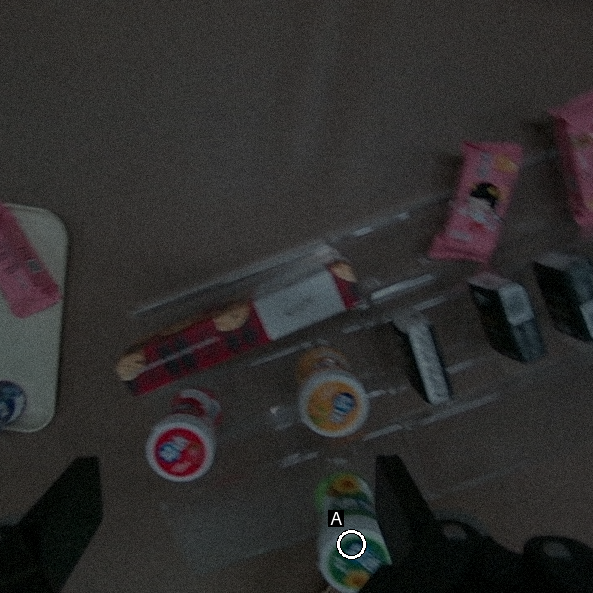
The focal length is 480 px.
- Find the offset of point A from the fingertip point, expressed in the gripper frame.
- right 0.066 m / down 0.148 m / forward 0.169 m
